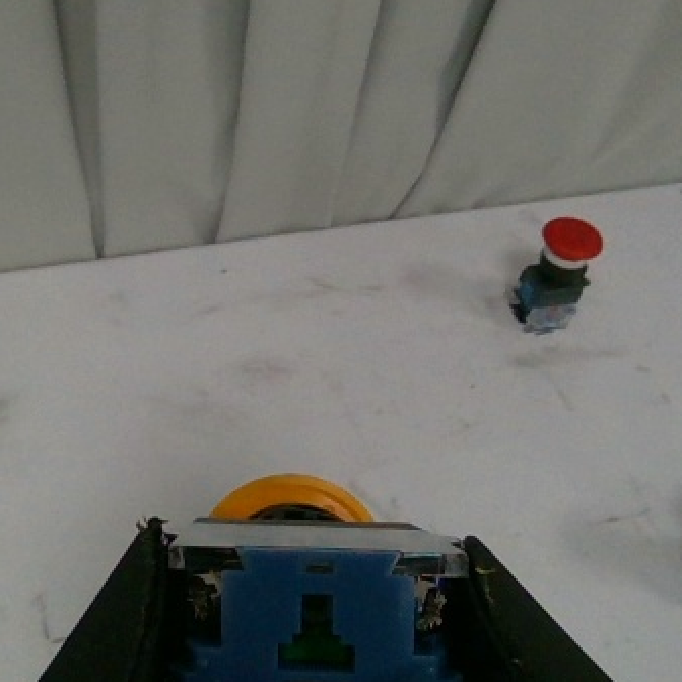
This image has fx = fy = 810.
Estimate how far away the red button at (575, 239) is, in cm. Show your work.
Physical size ≈ 3.6 cm
Edge pixels: (544, 239), (601, 239)
Size in the image = 601 − 544 = 57 px
Distance = focal length × physical size ÷ size in the image = 810 × 3.6 ÷ 57 = 51.2 cm
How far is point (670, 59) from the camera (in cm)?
53.9
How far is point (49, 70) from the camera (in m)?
0.43
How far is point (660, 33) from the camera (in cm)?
52.0
